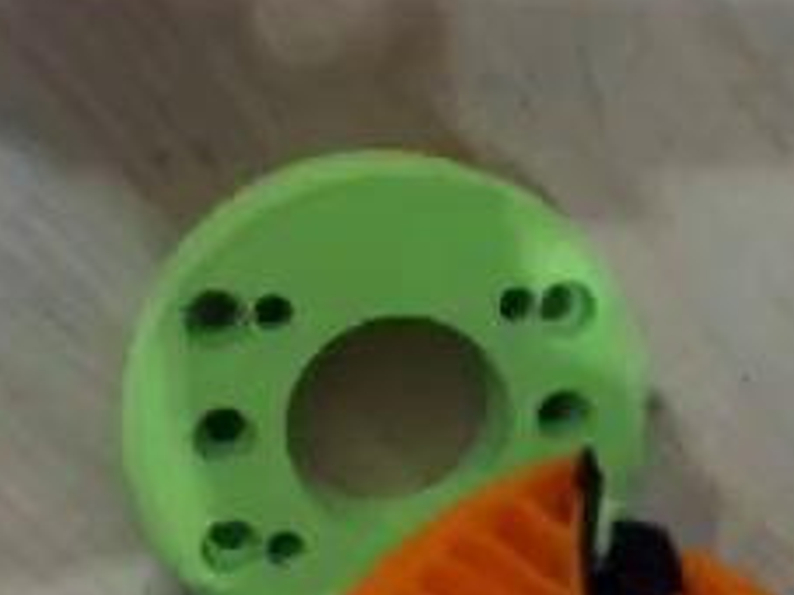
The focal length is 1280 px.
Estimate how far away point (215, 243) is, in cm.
19.7
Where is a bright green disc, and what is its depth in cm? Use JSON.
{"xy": [372, 236], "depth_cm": 20.4}
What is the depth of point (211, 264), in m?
0.197
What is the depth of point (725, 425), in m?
0.254
